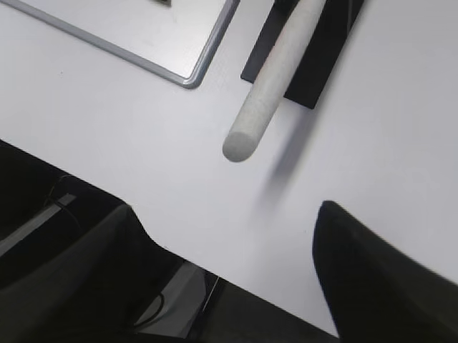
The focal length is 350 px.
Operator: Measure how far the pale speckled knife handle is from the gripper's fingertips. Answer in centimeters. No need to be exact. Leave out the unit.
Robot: 11
